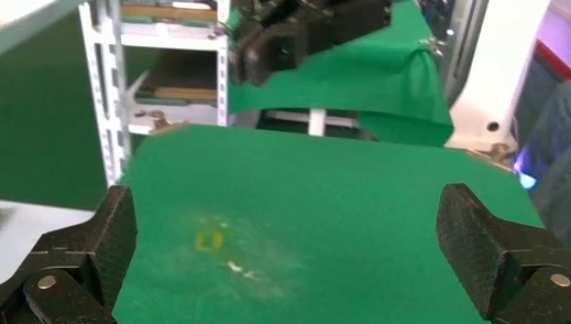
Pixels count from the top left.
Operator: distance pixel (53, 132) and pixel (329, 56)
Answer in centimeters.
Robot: Around 150.7 centimeters.
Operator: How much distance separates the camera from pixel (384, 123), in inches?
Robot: Around 60.1 inches.
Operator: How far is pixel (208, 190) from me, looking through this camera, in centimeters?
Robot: Around 66.2 centimeters.
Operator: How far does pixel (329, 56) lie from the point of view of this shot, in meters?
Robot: Around 1.399 meters.
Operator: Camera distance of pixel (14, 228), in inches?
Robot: Around 28.1 inches.
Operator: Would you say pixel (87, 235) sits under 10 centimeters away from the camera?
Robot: No.
